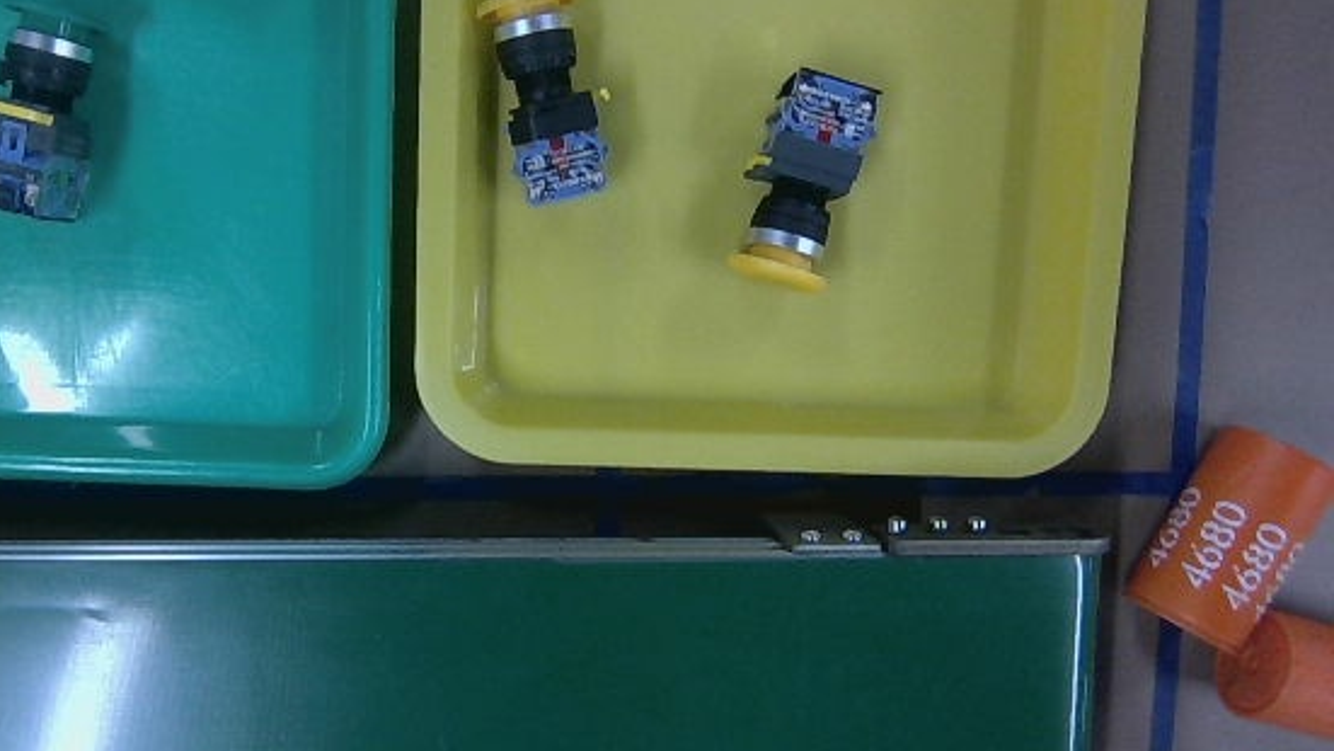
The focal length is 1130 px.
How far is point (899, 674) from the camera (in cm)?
40.0
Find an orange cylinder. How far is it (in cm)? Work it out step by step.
Position in the image: (1223, 548)
Edges: (1177, 624), (1287, 447)
Apparent size = √((1287 − 1177)² + (624 − 447)²) = 208 px
Actual size ≈ 7.9 cm
Distance from the camera = focal length × actual size ÷ apparent size = 1130 × 7.9 ÷ 208 = 42.9 cm
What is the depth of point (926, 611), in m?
0.396
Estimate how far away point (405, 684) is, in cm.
39.8
